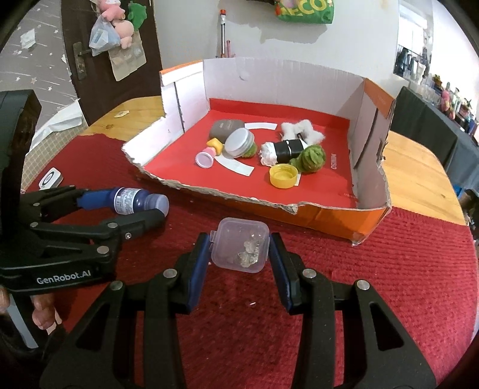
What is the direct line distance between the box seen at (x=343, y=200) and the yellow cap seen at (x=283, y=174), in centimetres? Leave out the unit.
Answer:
7.0
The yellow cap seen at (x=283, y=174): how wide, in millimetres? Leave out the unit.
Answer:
30
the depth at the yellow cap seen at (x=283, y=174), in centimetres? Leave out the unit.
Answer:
19.6
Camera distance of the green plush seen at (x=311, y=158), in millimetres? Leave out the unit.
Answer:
178
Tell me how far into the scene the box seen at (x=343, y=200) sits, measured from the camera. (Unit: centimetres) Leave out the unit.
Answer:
16.4
